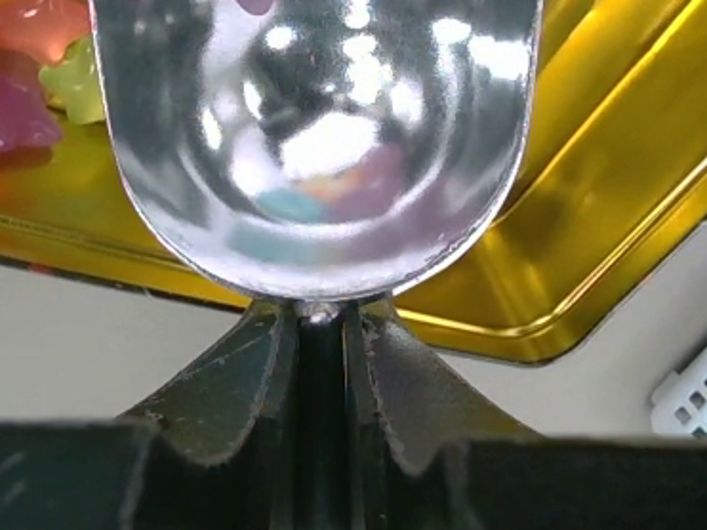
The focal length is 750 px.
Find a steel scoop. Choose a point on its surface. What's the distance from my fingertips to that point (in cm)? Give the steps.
Where the fingertips would meet: pixel (327, 281), depth ≈ 14.9 cm
Steel scoop: pixel (319, 149), depth ≈ 11.2 cm
Ahead = object depth - fingertip depth = 11.2 - 14.9 = -3.7 cm
Right of the fingertips ≈ 0.0 cm
Down from the fingertips ≈ -2.5 cm
Distance = sqrt(ahead^2 + right^2 + down^2) = sqrt((-3.7)^2 + 0.0^2 + (-2.5)^2) = 4.5 cm
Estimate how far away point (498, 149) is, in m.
0.114
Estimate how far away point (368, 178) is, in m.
0.113
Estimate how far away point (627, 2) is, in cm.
21.8
